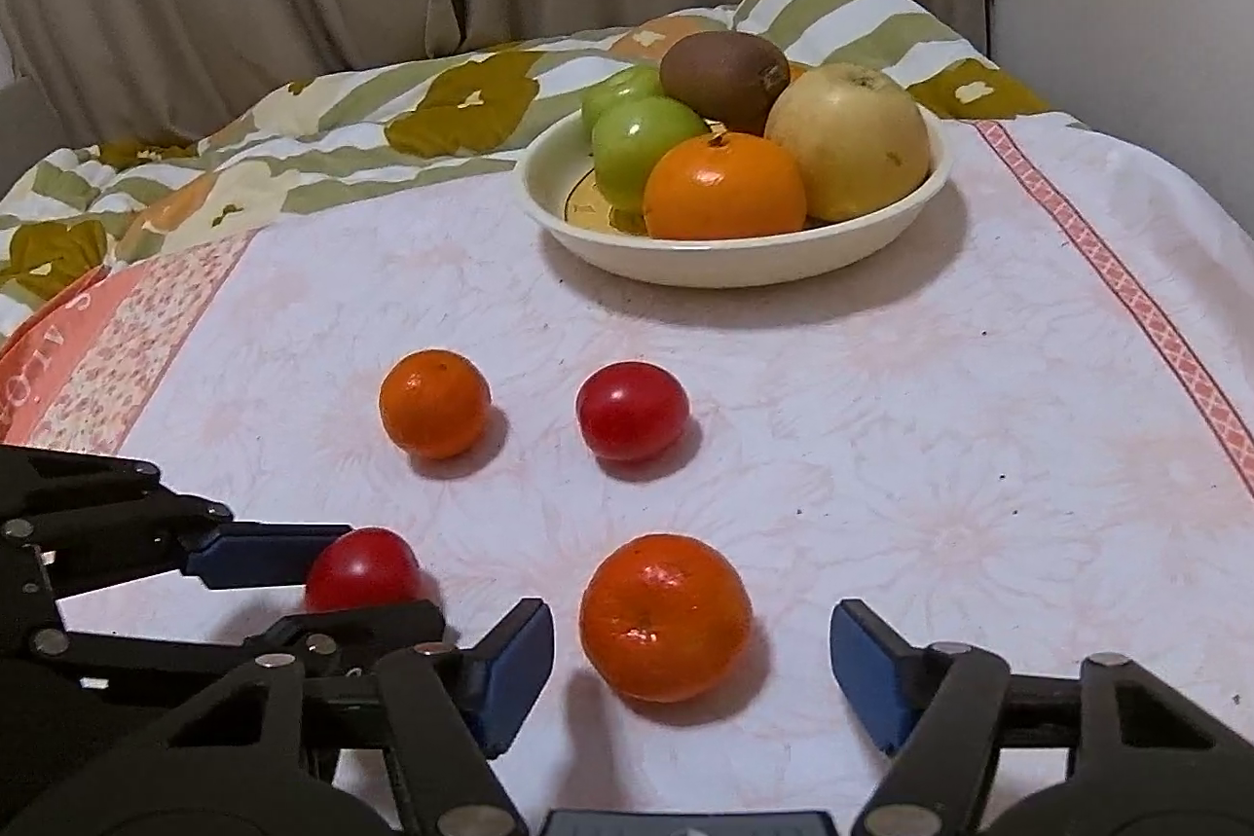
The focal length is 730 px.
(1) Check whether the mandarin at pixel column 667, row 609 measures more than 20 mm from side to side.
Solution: Yep.
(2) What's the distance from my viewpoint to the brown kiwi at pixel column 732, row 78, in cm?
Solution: The depth is 27.9 cm.
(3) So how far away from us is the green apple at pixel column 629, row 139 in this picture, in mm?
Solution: I'd estimate 289 mm.
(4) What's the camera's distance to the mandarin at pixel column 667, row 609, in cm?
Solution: Looks like 15.6 cm.
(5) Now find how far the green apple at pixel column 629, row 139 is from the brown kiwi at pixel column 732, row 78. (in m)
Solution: 0.051 m
